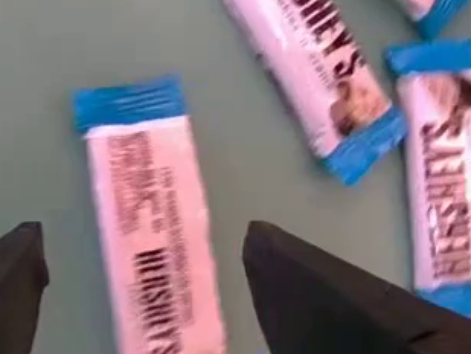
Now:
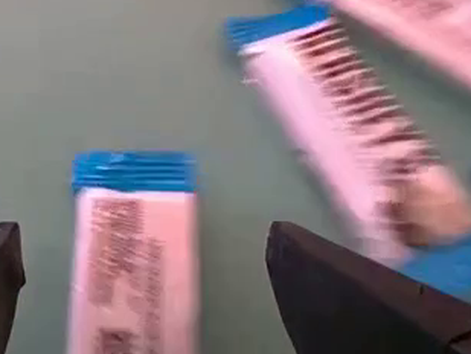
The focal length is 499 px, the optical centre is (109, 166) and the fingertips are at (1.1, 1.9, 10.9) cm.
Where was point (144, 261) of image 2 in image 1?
[159, 187]
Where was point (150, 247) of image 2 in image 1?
[161, 174]
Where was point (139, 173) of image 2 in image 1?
[137, 102]
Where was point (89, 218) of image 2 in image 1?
[104, 158]
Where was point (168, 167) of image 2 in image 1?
[161, 92]
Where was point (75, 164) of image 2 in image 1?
[76, 103]
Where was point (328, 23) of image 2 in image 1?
out of view
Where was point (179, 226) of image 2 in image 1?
[181, 149]
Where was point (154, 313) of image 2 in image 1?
[176, 228]
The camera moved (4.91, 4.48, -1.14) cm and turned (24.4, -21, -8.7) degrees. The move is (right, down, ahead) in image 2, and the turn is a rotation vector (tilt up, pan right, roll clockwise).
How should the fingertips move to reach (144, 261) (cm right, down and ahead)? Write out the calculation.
In image 1: (159, 187)
Lens distortion: small
Corrected for the turn = (159, 187) rotated by (-24.4, 21, 8.7) degrees = (359, 464)
Shift in x = 359 − 144 = 215 px
Pixels from centre = 359 − 109 = 250 px
Depth = (focal length × move right − pixels from centre × move ahead) / shift = (499 × 4.91 − 250 × (-1.14)) / 215 = (2450.09 − (-285)) / 215 = 2735.09 / 215 = 12.7 cm
Right of the camera = (x − centre x) × depth / focal length = (144 − 109) × 12.7 / 499 = 0.9 cm
Down from the camera = (y − centre y) × depth / focal length = (261 − 166) × 12.7 / 499 = 2.4 cm
From the fingertips = (right, down, depth) − fingertips = (0.9, 2.4, 12.7) − (1.1, 1.9, 10.9) = (-0.2, 0.5, 1.8) cm
Between the fingers? maybe
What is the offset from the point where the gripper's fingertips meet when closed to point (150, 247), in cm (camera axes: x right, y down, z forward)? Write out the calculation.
In image 1: (161, 174)
Lens distortion: small
Corrected for the turn = (161, 174) rotated by (-24.4, 21, 8.7) degrees = (363, 447)
Shift in x = 363 − 150 = 213 px
Pixels from centre = 363 − 109 = 254 px
Depth = (focal length × move right − pixels from centre × move ahead) / shift = (499 × 4.91 − 254 × (-1.14)) / 213 = (2450.09 − (-289.56)) / 213 = 2739.65 / 213 = 12.9 cm
Right of the camera = (x − centre x) × depth / focal length = (150 − 109) × 12.9 / 499 = 1.1 cm
Down from the camera = (y − centre y) × depth / focal length = (247 − 166) × 12.9 / 499 = 2.1 cm
From the fingertips = (right, down, depth) − fingertips = (1.1, 2.1, 12.9) − (1.1, 1.9, 10.9) = (0.0, 0.2, 2.0) cm
Between the fingers? no
